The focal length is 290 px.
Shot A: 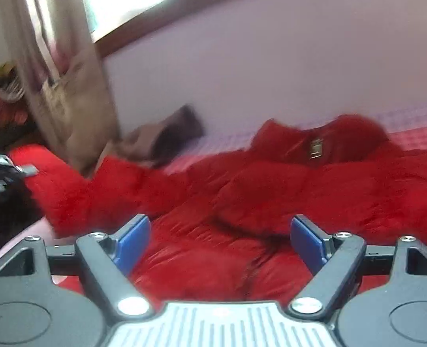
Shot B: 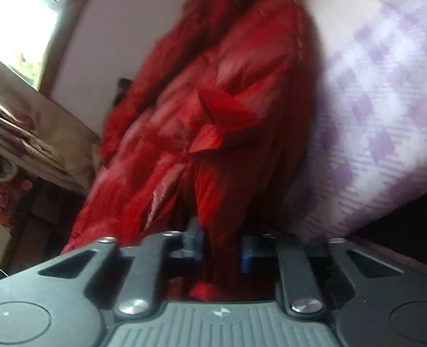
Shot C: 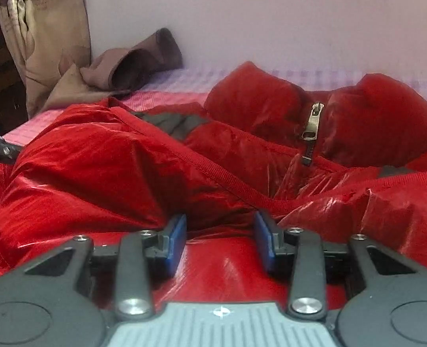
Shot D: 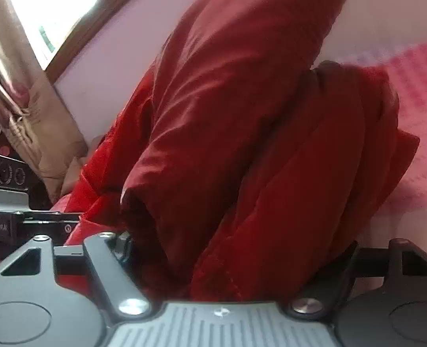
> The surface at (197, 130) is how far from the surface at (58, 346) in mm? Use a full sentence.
The distance from the surface at (58, 346) to the surface at (197, 130) is 68 millimeters.
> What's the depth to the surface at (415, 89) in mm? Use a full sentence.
In this image, the depth of the surface at (415, 89) is roughly 277 millimeters.
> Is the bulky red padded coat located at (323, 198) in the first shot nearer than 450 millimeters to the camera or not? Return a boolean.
true
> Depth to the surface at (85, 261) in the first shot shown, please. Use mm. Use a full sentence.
Seen from the camera, the surface at (85, 261) in the first shot shown lies at a depth of 71 millimeters.
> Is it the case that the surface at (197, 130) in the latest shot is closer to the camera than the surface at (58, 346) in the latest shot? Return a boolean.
false
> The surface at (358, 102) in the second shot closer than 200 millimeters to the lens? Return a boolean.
true
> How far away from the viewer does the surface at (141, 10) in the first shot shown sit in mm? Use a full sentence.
Measured from the camera, the surface at (141, 10) in the first shot shown is 708 millimeters away.
